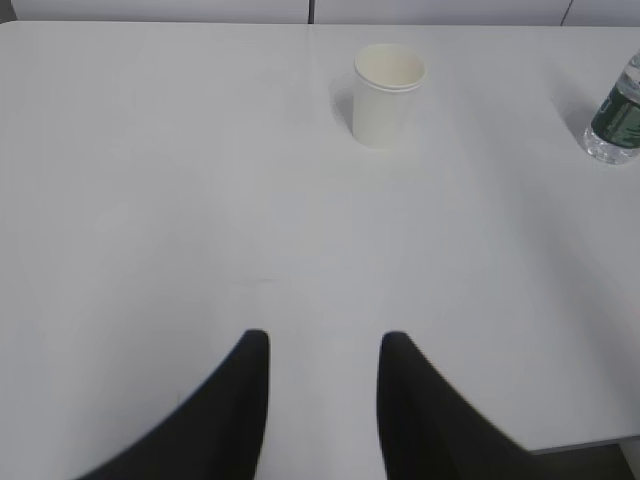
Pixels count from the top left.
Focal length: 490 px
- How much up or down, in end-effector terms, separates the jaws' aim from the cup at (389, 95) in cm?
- Up by 2 centimetres
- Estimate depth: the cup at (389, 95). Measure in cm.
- 46 centimetres
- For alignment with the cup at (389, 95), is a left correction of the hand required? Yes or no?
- No
